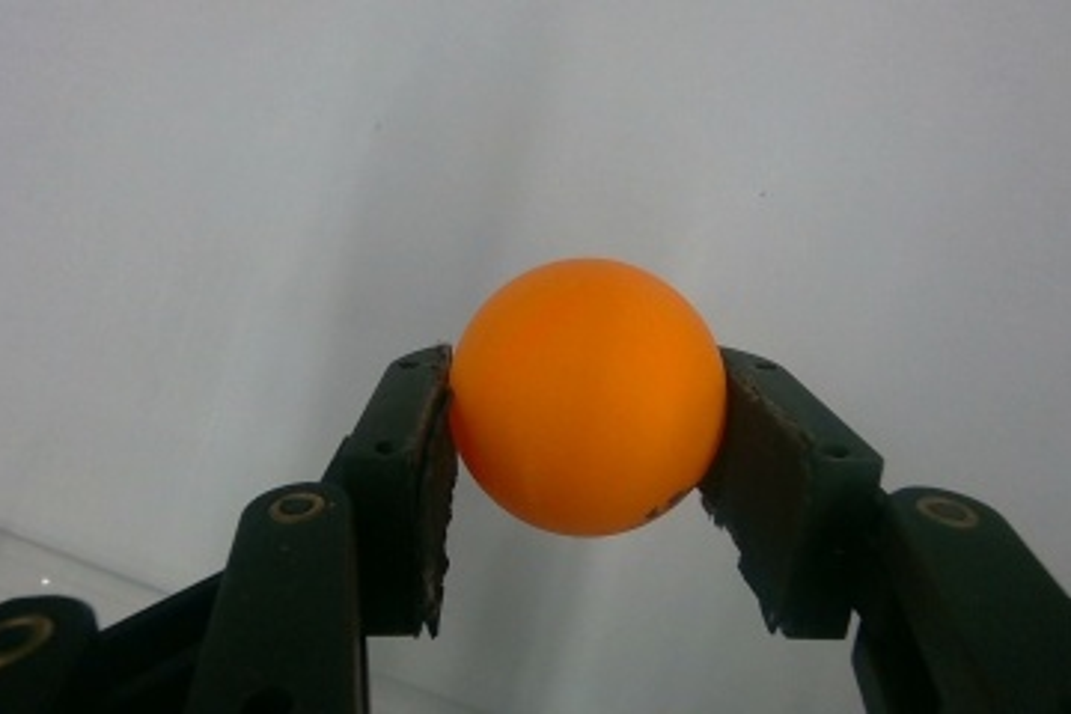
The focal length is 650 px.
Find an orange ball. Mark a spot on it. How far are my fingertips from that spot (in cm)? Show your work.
Where the fingertips would meet: at (578, 400), depth: about 11.4 cm
Orange ball: at (587, 373), depth: about 7.5 cm
Forward = object depth - fingertip depth = 7.5 - 11.4 = -3.9 cm
Right of the fingertips: about -0.2 cm
Down from the fingertips: about -0.6 cm
Total distance = sqrt(forward^2 + right^2 + down^2) = sqrt((-3.9)^2 + (-0.2)^2 + (-0.6)^2) = 4.0 cm
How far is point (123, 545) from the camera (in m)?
0.220
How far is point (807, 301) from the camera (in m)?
0.190
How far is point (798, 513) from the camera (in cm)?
6.7
